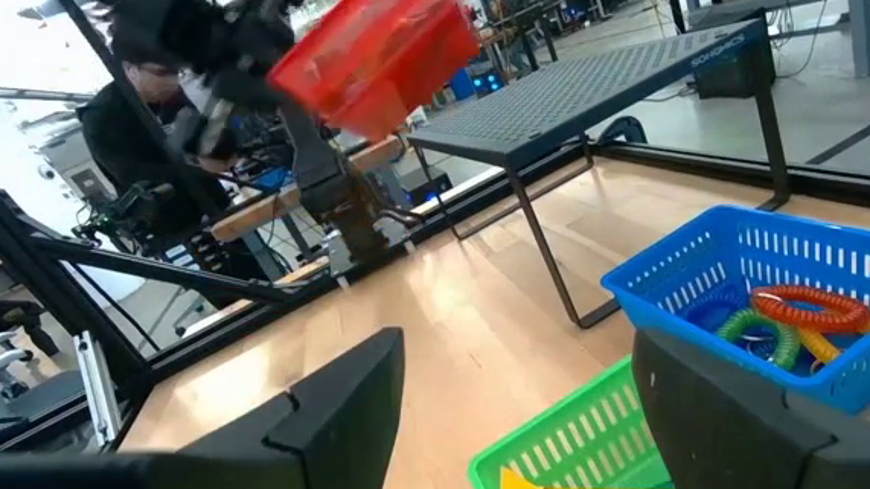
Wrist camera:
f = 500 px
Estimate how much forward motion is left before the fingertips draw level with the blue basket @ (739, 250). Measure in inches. That'd be 9.2 inches.
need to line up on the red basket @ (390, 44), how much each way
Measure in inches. I'd say 2.9 inches to the left and 3.1 inches up.
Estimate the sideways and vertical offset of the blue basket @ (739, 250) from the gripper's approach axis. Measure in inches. Aligning the claw with the blue basket @ (739, 250) in the gripper frame takes 6.9 inches to the right and 2.2 inches down.
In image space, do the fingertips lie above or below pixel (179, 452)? The fingertips appear above pixel (179, 452) in the photo.
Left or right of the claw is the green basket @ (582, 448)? Right.
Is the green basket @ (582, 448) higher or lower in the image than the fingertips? The green basket @ (582, 448) is lower in the image.
